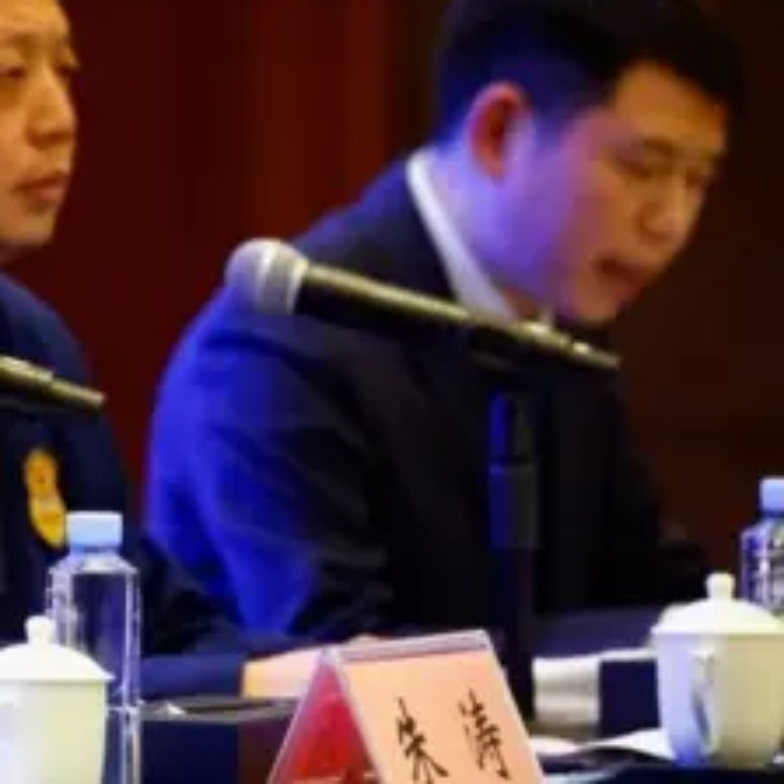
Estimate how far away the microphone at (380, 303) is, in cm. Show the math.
Edge pixels: (233, 250), (616, 372)
Real span parallel to the image plane ≈ 34.7 cm
Span in the image = √((616 − 233)² + (372 − 250)²) = 402 px
Focal length ≈ 6400 px
Depth = focal length × real span / span in the image = 6400 × 34.7 / 402 = 552.4 cm
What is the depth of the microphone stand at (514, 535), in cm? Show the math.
Edge pixels: (519, 390), (519, 707)
Real span parallel to the image plane ≈ 28.6 cm
Span in the image = 707 − 390 = 317 px
Depth = focal length × real span / span in the image = 6400 × 28.6 / 317 = 577.4 cm
